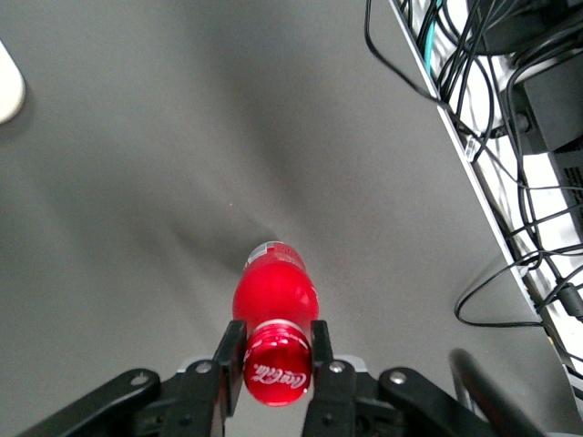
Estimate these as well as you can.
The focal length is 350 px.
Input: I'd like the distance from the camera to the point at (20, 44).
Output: 29.5 cm or so.
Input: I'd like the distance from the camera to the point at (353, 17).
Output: 35.1 cm or so.
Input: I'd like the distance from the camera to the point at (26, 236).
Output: 30.4 cm or so.
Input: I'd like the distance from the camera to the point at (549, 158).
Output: 39.7 cm or so.
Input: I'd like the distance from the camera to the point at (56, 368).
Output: 31.4 cm or so.
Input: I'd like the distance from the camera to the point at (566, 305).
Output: 41.1 cm or so.
